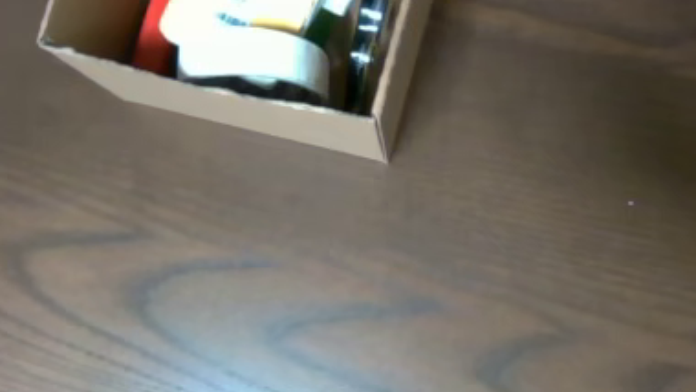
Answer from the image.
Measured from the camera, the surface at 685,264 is 36.0 cm away.
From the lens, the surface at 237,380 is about 38.0 cm away.
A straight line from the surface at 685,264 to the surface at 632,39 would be 14.8 cm long.
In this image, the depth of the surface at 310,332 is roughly 38.0 cm.
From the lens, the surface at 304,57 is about 30.8 cm away.
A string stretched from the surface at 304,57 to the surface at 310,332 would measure 17.4 cm.
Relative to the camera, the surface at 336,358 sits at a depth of 37.5 cm.
